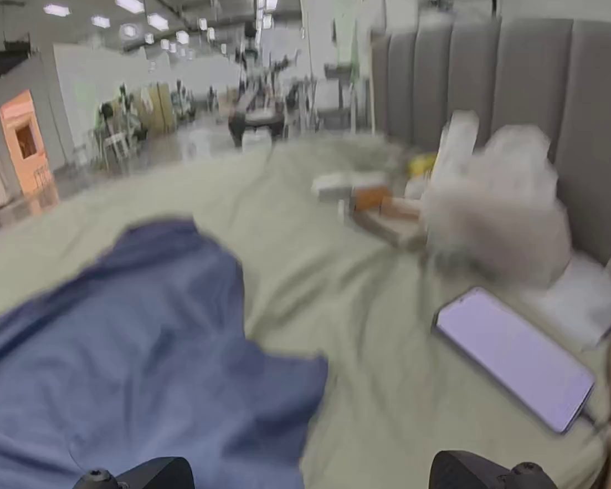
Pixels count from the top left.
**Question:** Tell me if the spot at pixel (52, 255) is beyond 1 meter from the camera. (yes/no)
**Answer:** no

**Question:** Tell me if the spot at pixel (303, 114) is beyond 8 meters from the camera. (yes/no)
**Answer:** no

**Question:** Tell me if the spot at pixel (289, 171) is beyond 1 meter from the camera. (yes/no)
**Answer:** no

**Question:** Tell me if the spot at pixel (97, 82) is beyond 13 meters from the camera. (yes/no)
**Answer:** no

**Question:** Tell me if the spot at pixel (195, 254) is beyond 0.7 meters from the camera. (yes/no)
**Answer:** no

